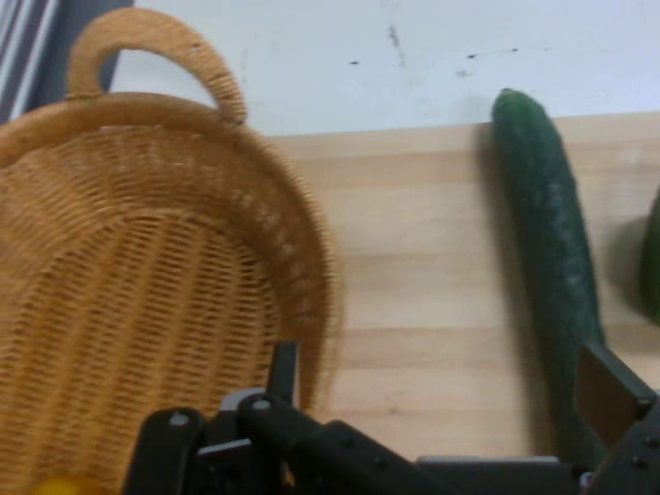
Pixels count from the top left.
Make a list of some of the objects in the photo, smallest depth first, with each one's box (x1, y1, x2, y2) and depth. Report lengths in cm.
dark green vegetable: [493, 90, 606, 467], 34.6 cm
brown wicker basket: [0, 8, 341, 493], 40.5 cm

